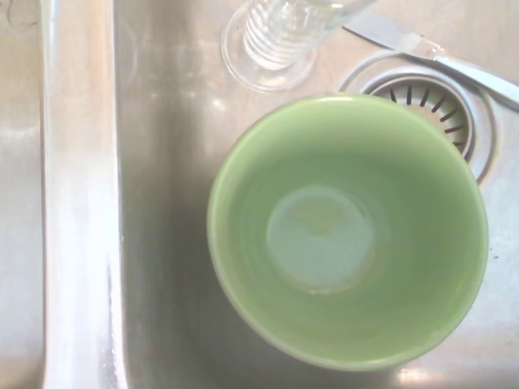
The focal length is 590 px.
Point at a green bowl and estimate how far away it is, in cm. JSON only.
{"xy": [348, 233], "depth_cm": 39.6}
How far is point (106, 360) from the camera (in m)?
0.207
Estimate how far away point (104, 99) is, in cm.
21.7
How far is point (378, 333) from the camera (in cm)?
33.8
